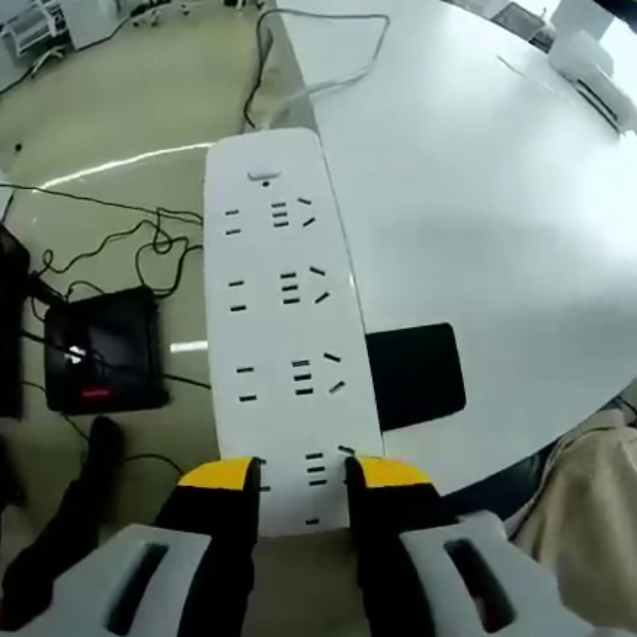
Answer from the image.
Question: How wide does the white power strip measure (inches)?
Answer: 2.8 inches

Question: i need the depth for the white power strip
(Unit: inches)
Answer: 5.5 inches

